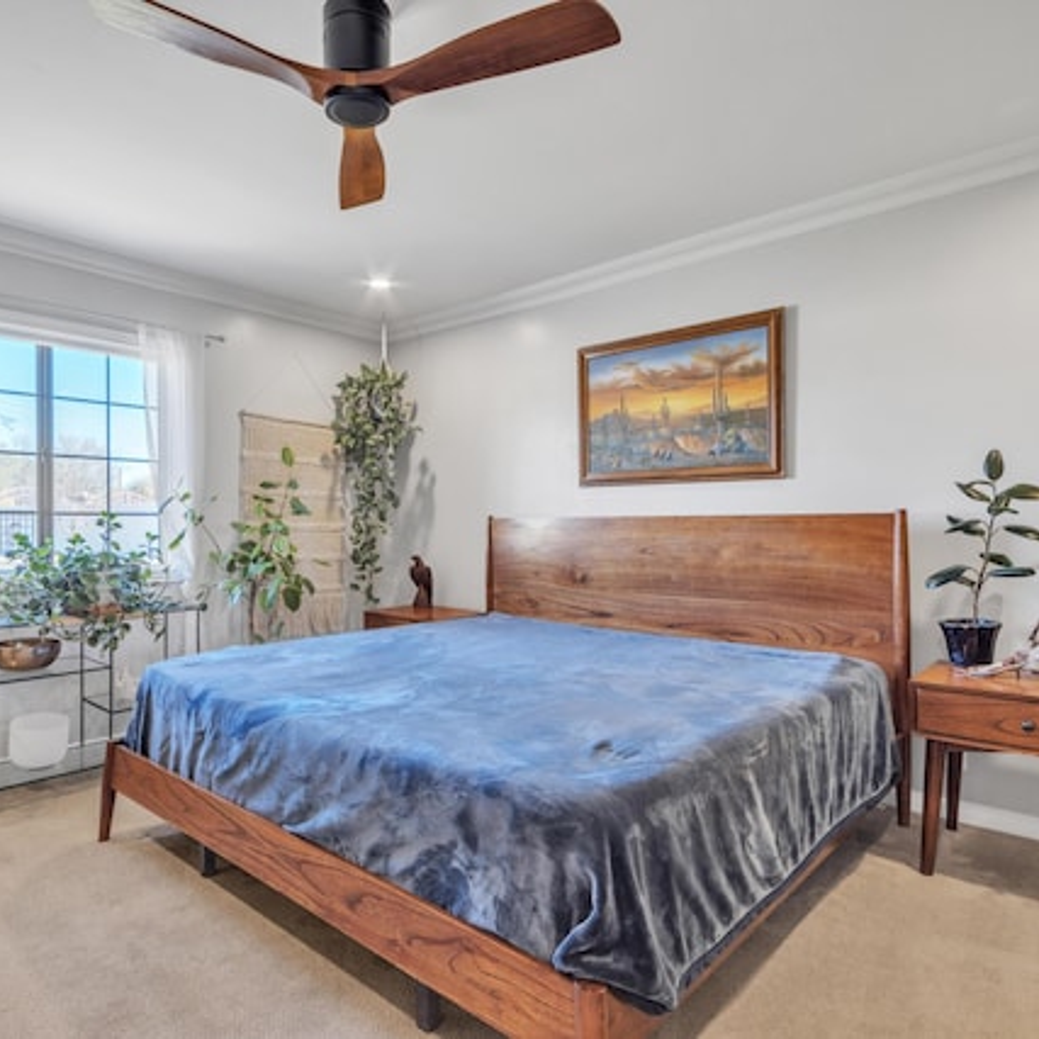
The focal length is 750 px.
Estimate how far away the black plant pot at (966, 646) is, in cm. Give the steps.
Opposite edges: (938, 626), (1001, 626)
Actual span ≈ 22.4 cm
Span in the image = 1001 - 938 = 63 px
Distance = focal length × actual span / span in the image = 750 × 22.4 / 63 = 266.7 cm
